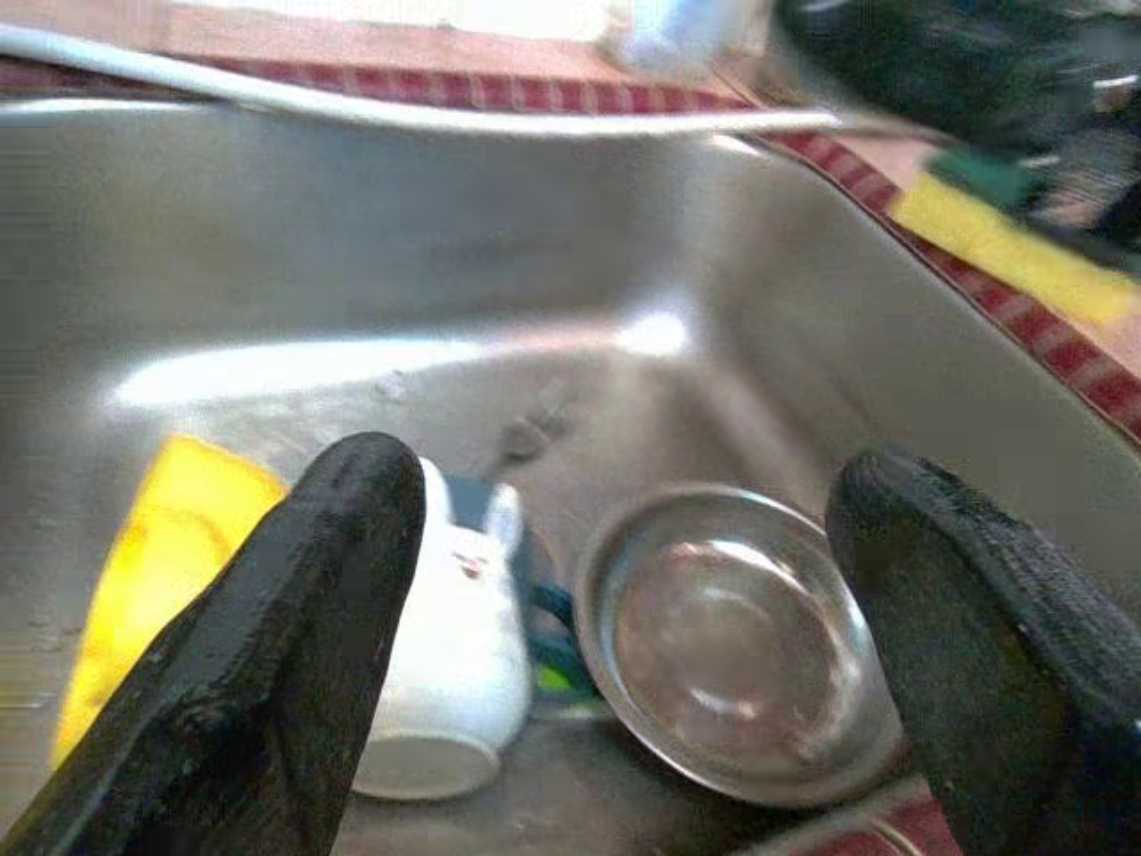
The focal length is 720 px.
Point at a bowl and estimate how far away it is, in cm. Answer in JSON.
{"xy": [733, 644], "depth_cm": 32.1}
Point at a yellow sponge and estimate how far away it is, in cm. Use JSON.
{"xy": [152, 551], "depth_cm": 18.5}
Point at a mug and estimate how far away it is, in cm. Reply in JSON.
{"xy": [446, 658], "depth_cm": 23.1}
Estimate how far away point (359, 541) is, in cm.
7.6
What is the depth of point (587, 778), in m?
0.272
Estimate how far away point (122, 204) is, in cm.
29.0
